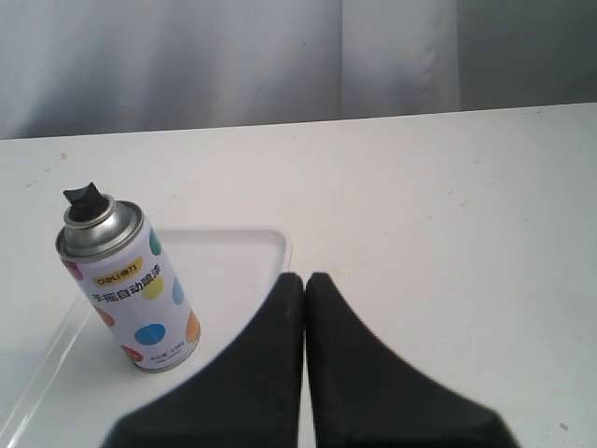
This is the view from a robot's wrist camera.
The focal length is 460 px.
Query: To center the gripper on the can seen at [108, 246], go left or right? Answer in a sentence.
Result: The can seen at [108, 246] is positioned to the gripper's left.
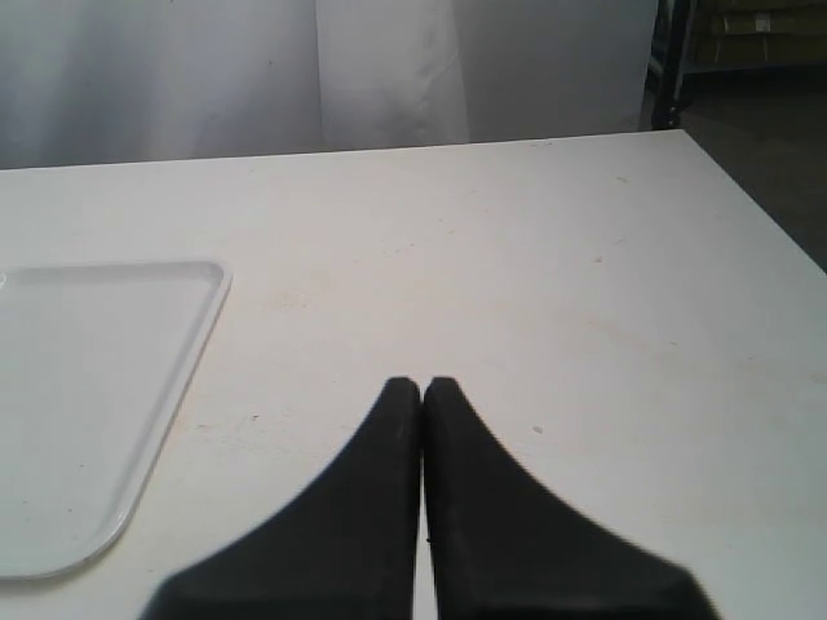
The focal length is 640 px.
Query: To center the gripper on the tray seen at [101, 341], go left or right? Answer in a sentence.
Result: The tray seen at [101, 341] is positioned to the gripper's left.
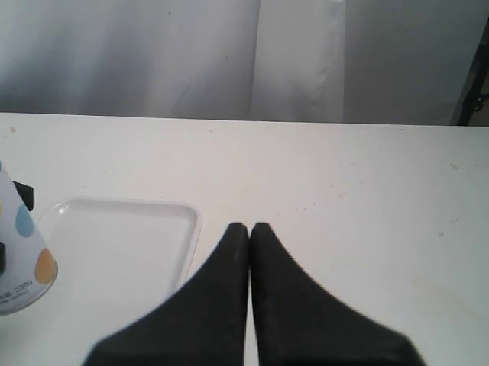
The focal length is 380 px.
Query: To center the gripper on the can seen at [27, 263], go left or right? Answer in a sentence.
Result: The can seen at [27, 263] is positioned to the gripper's left.
